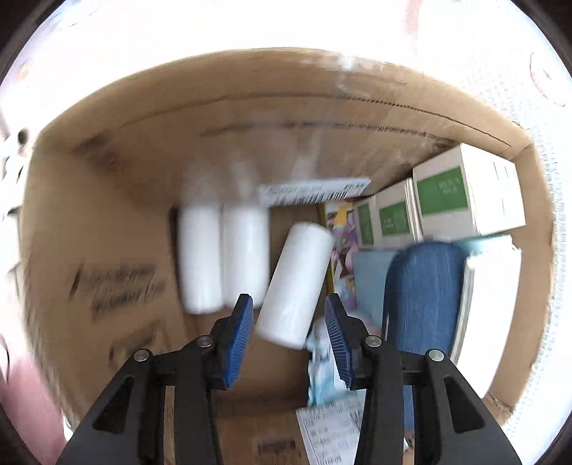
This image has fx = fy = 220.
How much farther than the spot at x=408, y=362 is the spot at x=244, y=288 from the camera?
0.134 m
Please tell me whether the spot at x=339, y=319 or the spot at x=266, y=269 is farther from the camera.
the spot at x=266, y=269
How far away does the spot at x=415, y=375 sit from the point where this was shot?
0.061 m
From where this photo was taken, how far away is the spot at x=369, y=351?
0.071 m
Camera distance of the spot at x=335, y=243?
0.226 m
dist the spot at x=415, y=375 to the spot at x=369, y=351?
0.022 m
